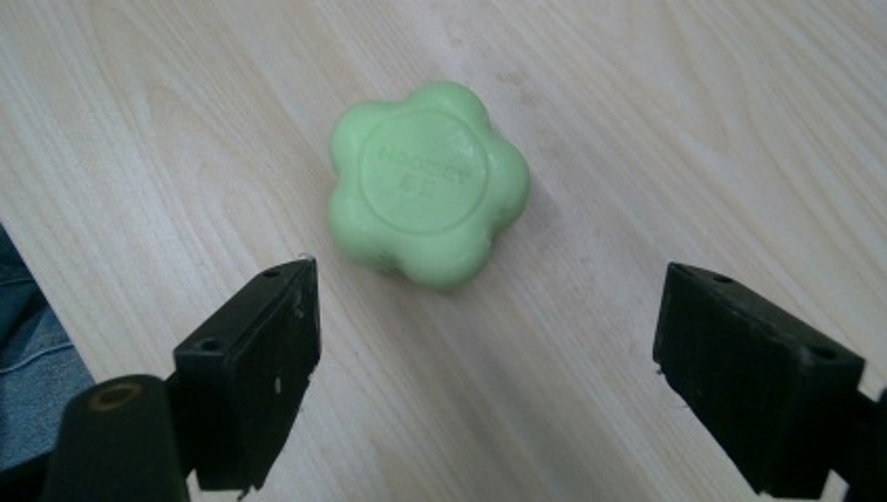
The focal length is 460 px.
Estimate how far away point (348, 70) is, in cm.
17.4
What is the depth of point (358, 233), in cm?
13.2
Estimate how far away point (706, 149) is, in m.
0.17
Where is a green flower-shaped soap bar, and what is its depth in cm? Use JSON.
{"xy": [431, 189], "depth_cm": 13.2}
